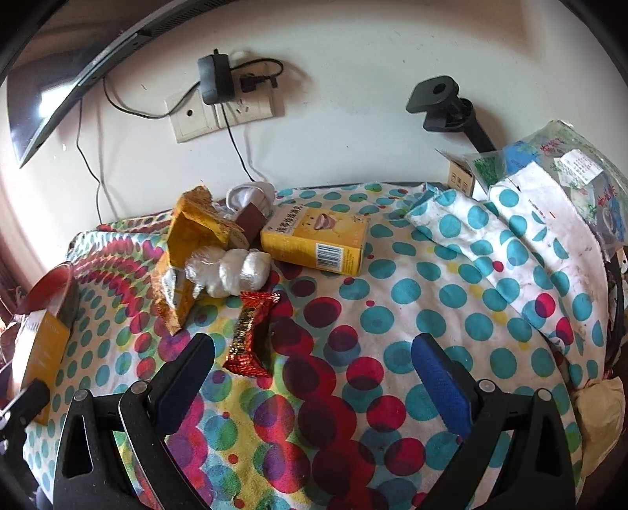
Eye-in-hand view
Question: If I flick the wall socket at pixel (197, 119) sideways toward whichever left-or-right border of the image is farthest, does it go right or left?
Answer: Right

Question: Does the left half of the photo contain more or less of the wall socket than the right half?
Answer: More

